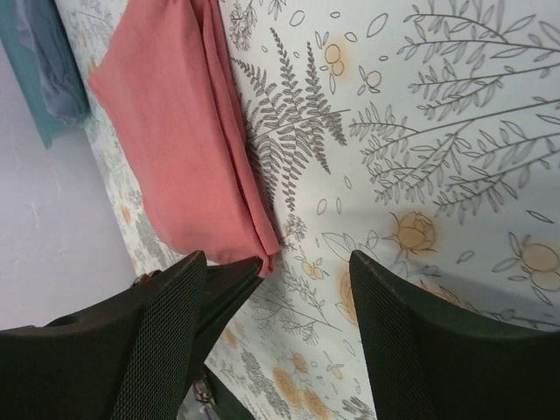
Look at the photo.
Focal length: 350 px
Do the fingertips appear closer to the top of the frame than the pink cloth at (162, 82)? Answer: no
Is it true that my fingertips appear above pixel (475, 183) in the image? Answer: no
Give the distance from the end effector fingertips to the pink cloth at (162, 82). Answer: 17.2 cm
